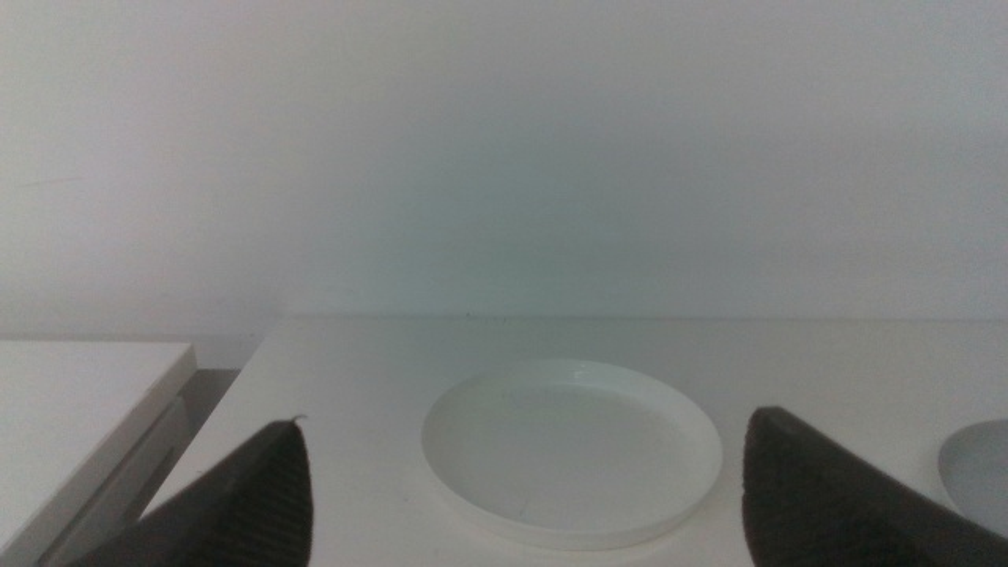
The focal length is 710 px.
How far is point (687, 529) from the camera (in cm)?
39.8
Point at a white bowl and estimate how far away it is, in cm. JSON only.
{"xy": [574, 451], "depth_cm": 46.2}
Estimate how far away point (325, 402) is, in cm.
52.4
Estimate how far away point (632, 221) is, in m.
0.62
